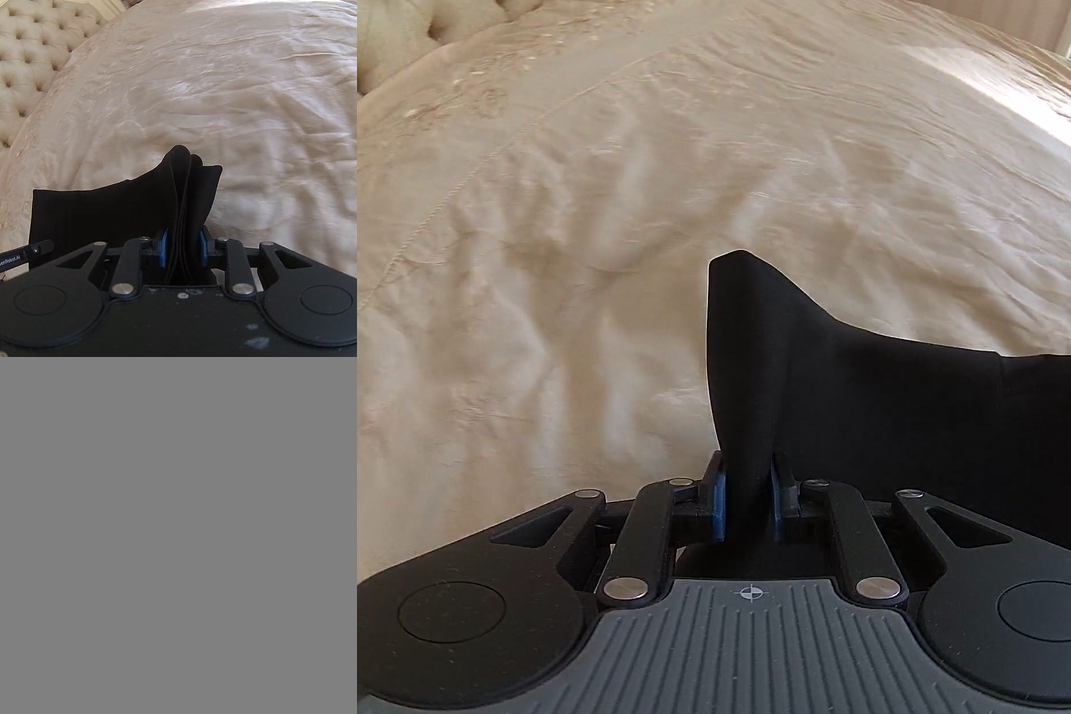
Checking: how far is the point at column 951, row 161 from the point at column 635, row 22, in cm? -> 49.8 centimeters.
How far back from the lens is the black pants at column 926, row 417, in cm? -> 16.7 centimeters.
Is the cream embroidered bedspread at column 582, row 240 at a shallower depth than the point at column 857, row 52? -> Yes.
Is the gap between the camera and the point at column 652, row 222 smaller than 80 centimeters? -> Yes.
Guess how far the point at column 433, row 492 is from the lens. Measure in cm. -> 22.9 centimeters.
closer one? the point at column 633, row 299 / the point at column 635, row 22 -> The point at column 633, row 299.
How far off is the point at column 951, row 161 from whoever took this picture, in cm? -> 40.2 centimeters.
Could you work out the distance between the cream embroidered bedspread at column 582, row 240 and the black pants at column 926, row 417, in cm? -> 29.2 centimeters.
